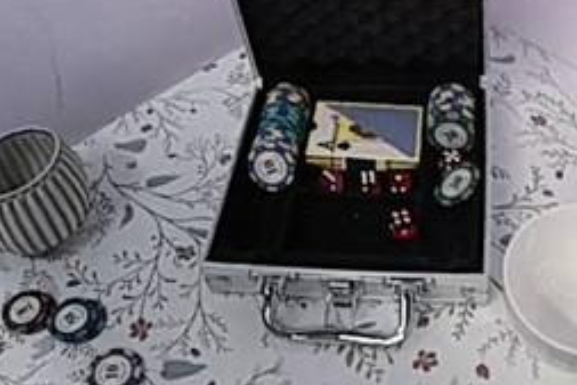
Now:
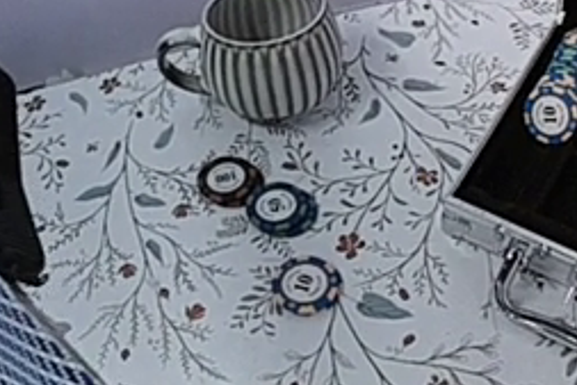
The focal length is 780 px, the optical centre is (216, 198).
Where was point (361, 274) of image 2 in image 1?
[156, 348]
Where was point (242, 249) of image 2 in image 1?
[56, 362]
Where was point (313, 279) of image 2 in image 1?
[119, 366]
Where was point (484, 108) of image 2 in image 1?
[218, 180]
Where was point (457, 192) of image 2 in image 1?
[209, 257]
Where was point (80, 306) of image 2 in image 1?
out of view
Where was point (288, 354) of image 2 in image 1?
out of view
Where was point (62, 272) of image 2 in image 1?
out of view
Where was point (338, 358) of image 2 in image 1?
out of view
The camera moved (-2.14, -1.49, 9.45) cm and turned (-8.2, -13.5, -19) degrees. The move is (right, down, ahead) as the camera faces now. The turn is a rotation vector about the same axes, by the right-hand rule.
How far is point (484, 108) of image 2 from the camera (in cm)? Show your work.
Match in image 1: (218, 180)
Lens distortion: too large to triangulate
Estimated depth ≈ 53.8 cm
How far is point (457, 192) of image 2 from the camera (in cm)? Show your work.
Match in image 1: (209, 257)
Lens distortion: too large to triangulate
Estimated depth ≈ 45.3 cm
